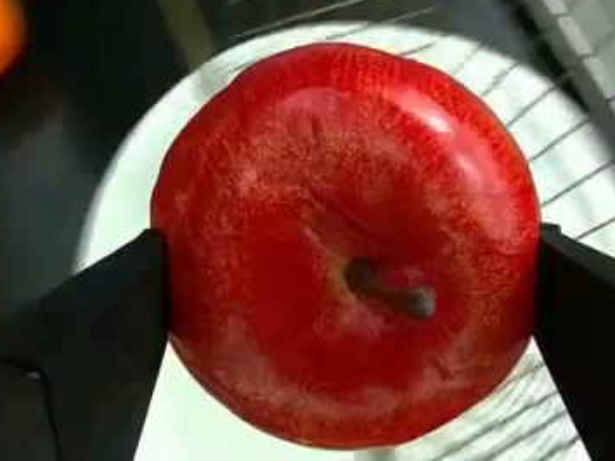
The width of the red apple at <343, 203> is six centimetres.
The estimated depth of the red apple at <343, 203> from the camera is nine centimetres.
